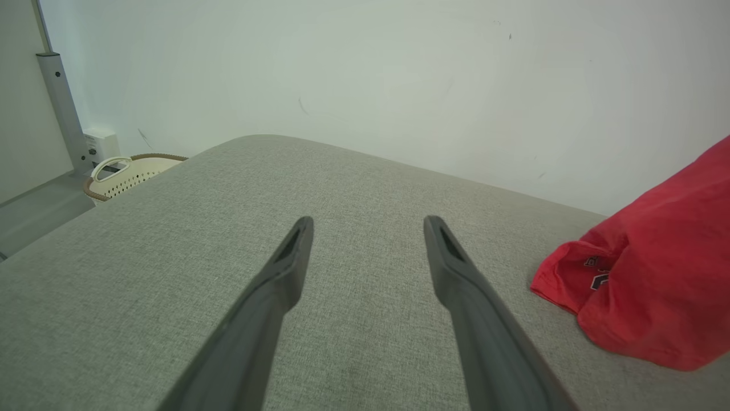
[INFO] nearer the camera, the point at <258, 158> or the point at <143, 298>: The point at <143, 298>.
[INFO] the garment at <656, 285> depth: 0.182 meters.
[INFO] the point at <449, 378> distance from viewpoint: 0.173 meters.
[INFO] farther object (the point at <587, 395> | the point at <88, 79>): The point at <88, 79>.
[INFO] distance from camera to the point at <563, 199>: 0.612 meters.
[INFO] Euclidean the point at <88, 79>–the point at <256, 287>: 0.964 meters.
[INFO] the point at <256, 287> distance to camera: 0.077 meters.
